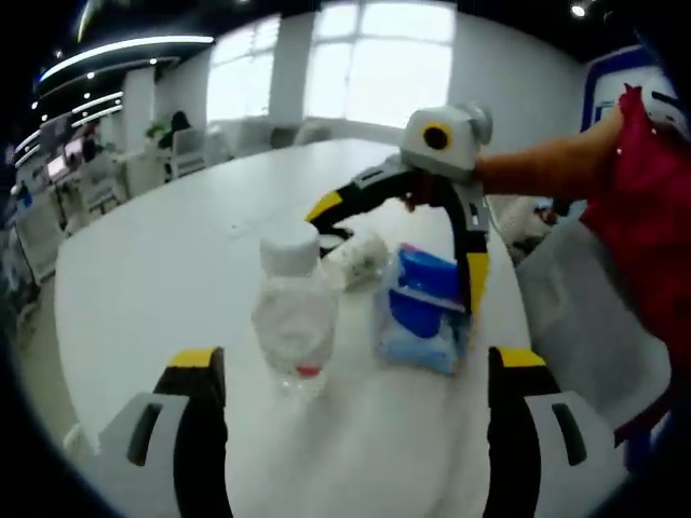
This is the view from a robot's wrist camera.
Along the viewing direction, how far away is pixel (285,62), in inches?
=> Approximately 88.0 in.
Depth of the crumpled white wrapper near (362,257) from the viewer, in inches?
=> Approximately 12.7 in.
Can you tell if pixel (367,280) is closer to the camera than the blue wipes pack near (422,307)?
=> No.
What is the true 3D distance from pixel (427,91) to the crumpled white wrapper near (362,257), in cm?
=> Approximately 251.3 cm.
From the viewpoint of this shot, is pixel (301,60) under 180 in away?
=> Yes.
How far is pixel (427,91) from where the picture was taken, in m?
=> Approximately 1.943 m.
